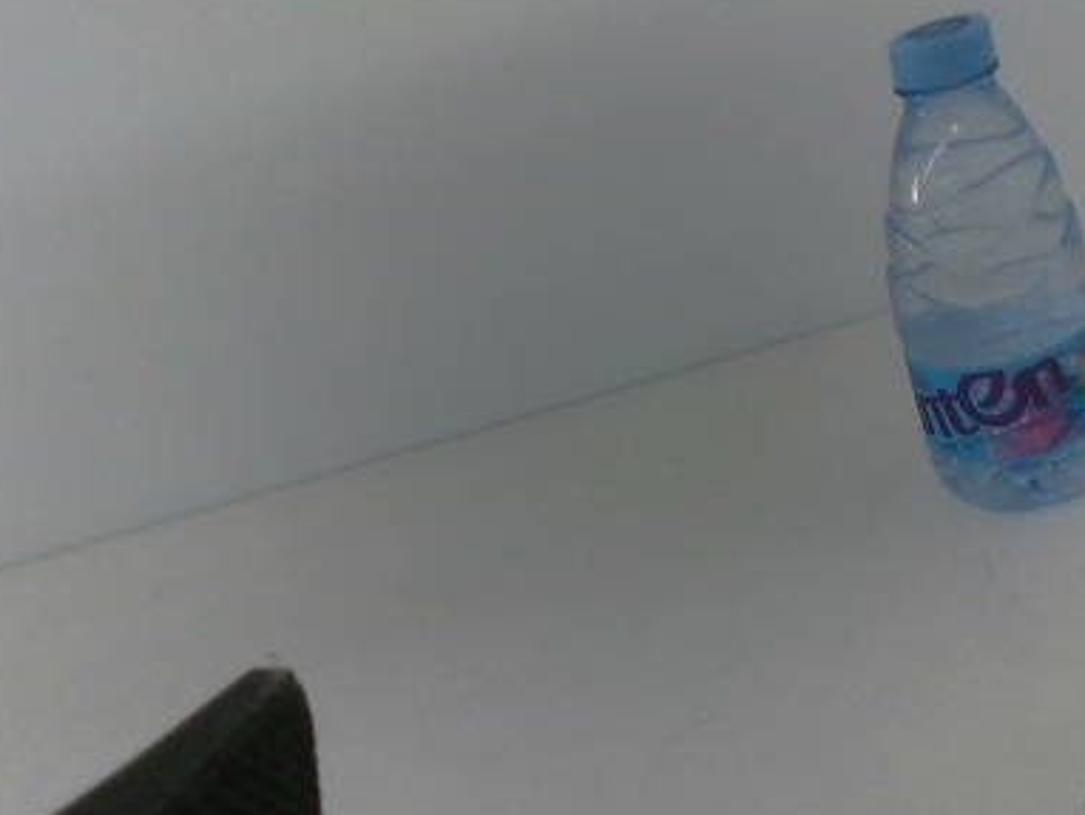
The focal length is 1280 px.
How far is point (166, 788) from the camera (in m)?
0.09
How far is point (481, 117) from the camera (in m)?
0.59
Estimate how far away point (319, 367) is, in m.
0.66
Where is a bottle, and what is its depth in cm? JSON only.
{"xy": [995, 310], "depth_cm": 40.5}
